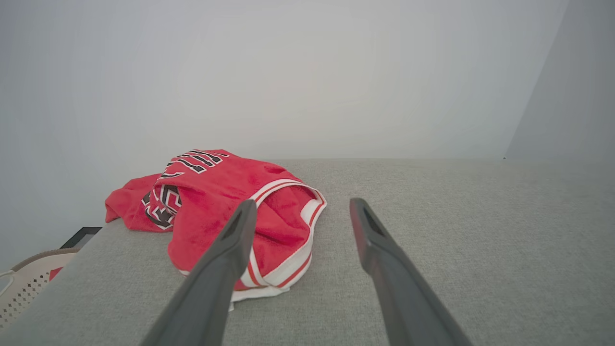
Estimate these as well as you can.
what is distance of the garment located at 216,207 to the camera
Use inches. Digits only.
8.2

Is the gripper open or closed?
The gripper is open.

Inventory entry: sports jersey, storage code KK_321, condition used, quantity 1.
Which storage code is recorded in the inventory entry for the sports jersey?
KK_321

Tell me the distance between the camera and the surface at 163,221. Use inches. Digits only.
11.0

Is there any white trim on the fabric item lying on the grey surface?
Yes, the fabric item has white trim.

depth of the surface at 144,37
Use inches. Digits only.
20.7

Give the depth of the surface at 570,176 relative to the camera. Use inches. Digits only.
15.3

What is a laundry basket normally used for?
A laundry basket is normally used for holding and carrying clothes that are to be washed or have been washed.

